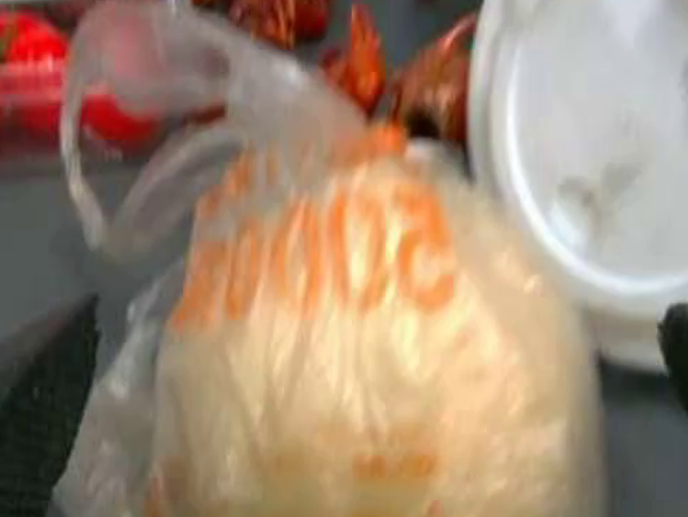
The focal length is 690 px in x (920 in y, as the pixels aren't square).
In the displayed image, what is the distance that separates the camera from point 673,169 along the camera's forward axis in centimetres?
14.1

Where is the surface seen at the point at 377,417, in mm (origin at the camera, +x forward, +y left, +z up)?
(99, -5, -17)

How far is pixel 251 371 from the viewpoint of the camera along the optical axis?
0.105 m

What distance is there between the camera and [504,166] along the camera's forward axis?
0.532 ft

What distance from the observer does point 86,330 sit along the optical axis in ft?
0.370

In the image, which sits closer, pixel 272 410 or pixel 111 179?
pixel 272 410

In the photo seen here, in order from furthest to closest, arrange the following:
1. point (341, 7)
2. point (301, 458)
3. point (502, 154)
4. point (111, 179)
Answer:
point (341, 7)
point (111, 179)
point (502, 154)
point (301, 458)

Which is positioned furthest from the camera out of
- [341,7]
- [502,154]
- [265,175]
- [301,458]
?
[341,7]

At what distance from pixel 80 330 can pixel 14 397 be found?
0.024m

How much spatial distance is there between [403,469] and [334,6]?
312mm

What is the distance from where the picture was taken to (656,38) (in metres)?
0.139

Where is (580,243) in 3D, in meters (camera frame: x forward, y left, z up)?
(0.155, -0.053, 0.002)

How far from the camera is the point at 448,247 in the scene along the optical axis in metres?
0.108

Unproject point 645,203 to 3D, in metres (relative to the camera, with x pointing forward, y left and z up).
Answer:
(0.145, -0.063, 0.008)

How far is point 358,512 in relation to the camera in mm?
98

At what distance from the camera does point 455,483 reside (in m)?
0.098

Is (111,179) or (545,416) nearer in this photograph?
(545,416)

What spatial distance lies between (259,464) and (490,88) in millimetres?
96

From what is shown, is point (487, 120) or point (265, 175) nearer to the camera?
point (265, 175)

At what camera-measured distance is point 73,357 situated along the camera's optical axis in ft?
0.351

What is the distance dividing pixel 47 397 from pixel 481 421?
6.3 cm

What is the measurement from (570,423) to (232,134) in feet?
0.251

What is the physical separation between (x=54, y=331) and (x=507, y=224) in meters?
0.077
